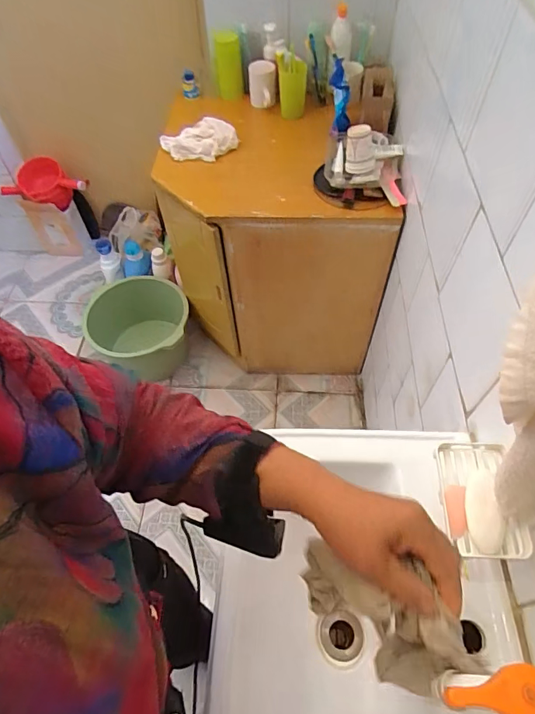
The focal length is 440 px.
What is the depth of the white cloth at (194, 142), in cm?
123.9
